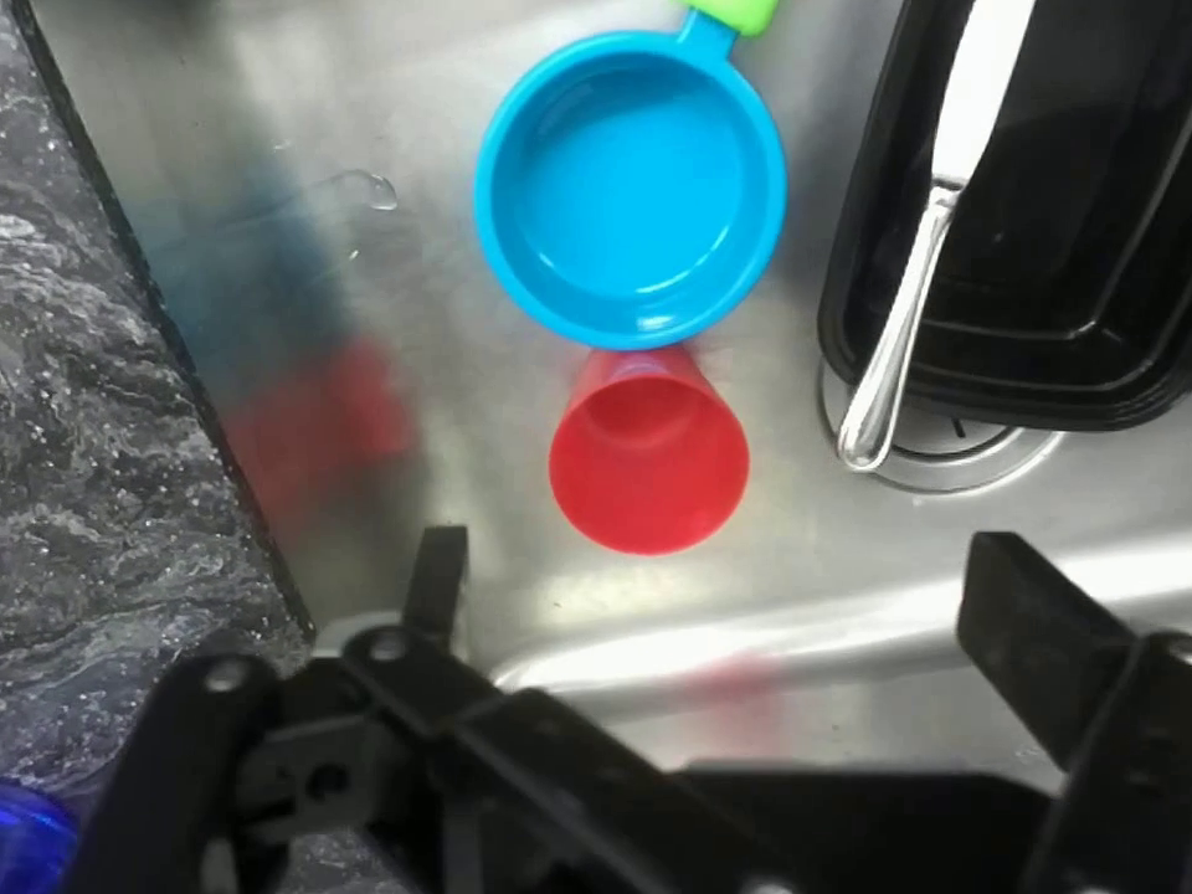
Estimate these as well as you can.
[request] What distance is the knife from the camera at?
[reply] Approximately 36.4 cm.
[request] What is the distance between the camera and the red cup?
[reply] It's 40.1 cm away.
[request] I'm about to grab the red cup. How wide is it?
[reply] That'd be about 7.8 cm.
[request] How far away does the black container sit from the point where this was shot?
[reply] The depth is 38.2 cm.
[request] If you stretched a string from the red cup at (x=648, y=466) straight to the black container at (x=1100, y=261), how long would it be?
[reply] I'd say 20.7 cm.
